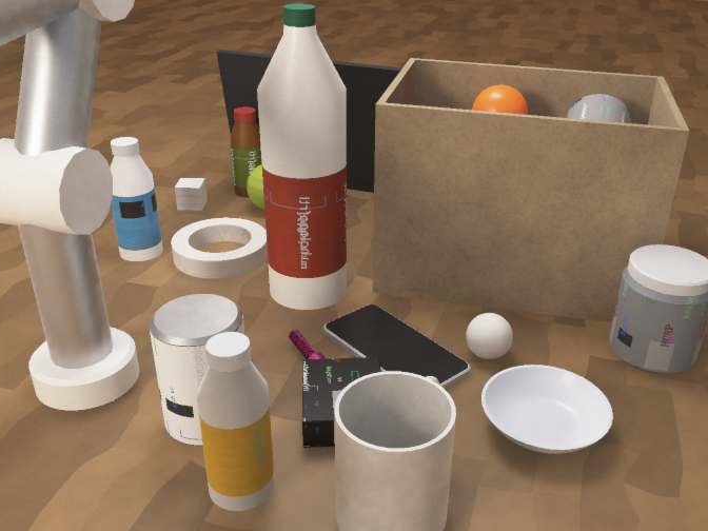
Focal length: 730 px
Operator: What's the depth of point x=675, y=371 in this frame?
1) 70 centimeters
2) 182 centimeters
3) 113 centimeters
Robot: 1
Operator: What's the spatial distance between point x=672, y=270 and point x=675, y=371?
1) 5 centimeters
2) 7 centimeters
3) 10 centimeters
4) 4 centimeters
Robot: 3
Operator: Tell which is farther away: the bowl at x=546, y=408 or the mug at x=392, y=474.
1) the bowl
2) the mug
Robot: 1
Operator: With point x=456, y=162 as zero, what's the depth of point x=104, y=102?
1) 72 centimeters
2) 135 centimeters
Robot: 1
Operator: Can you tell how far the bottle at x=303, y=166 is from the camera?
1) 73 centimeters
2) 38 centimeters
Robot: 1
